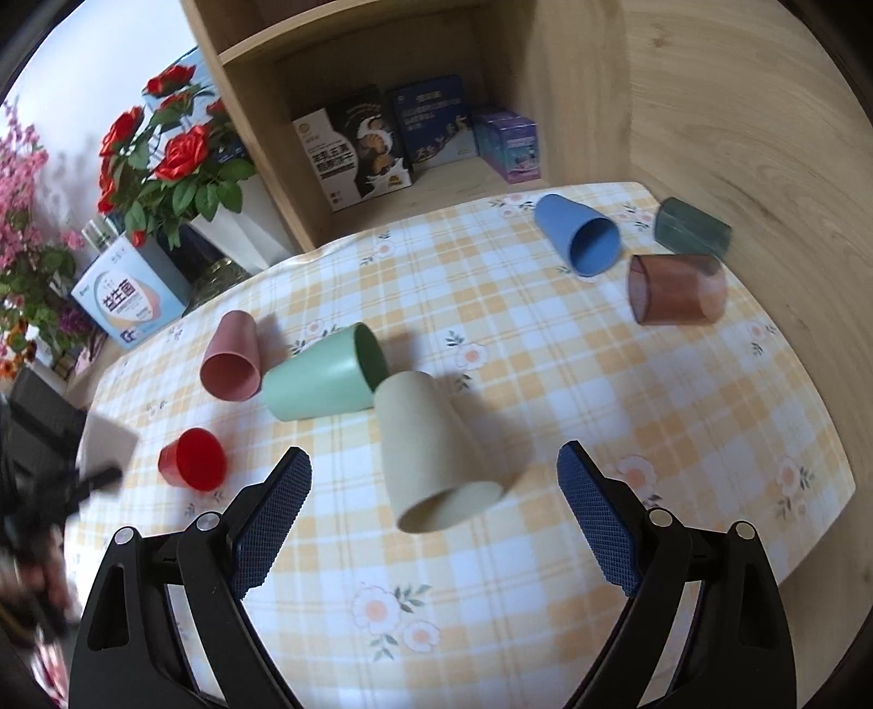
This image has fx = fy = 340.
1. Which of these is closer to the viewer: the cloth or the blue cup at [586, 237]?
I'd say the cloth.
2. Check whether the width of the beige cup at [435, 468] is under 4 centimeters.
no
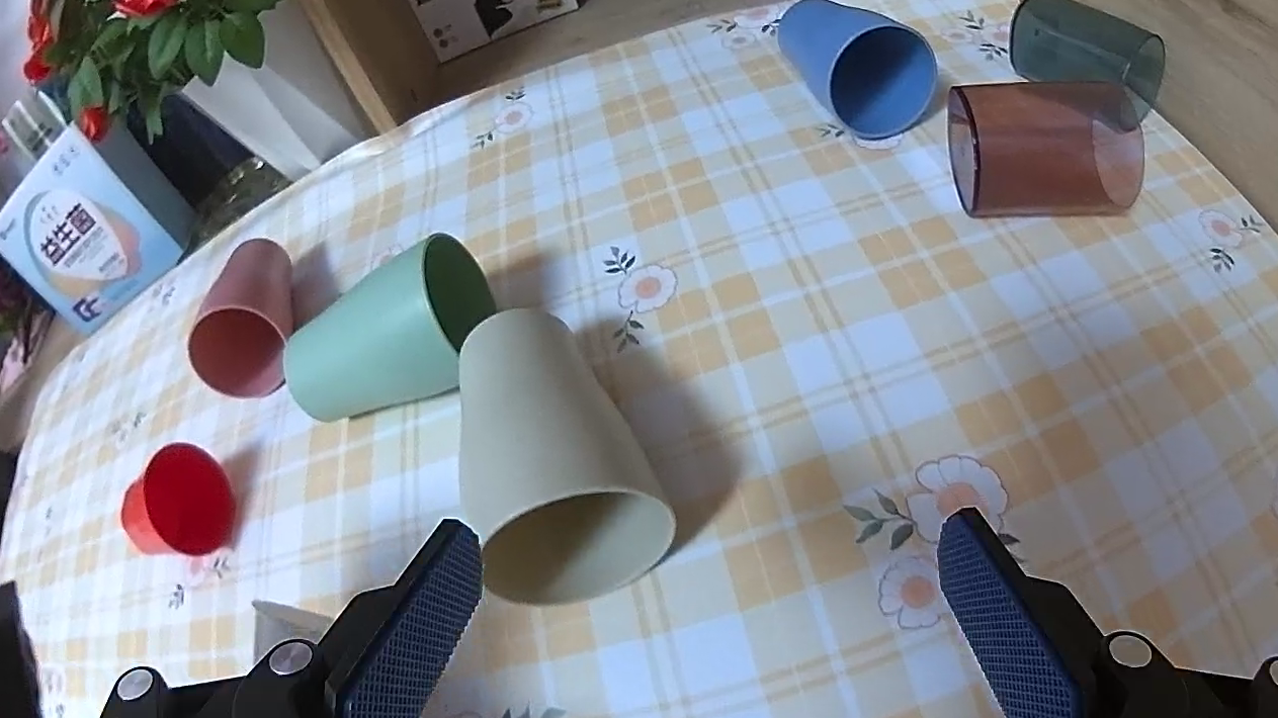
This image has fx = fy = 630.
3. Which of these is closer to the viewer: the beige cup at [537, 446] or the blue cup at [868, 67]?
I'd say the beige cup.
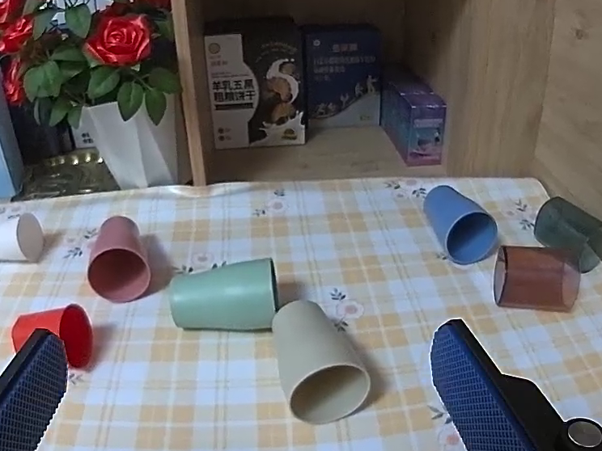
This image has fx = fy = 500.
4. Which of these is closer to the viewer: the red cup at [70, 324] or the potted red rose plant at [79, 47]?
I'd say the red cup.
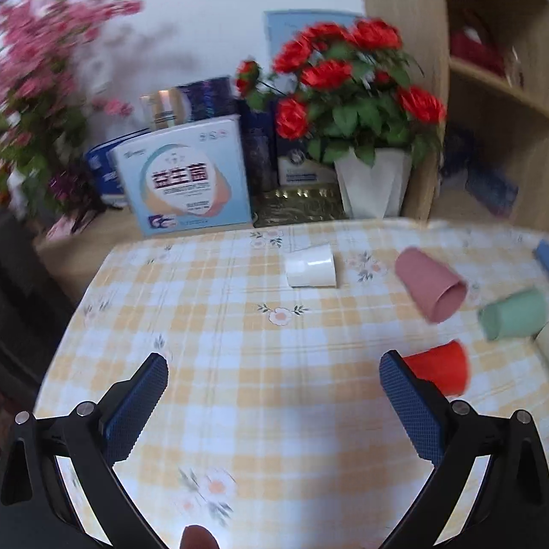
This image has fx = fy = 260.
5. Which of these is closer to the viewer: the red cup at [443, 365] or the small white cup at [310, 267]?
I'd say the red cup.
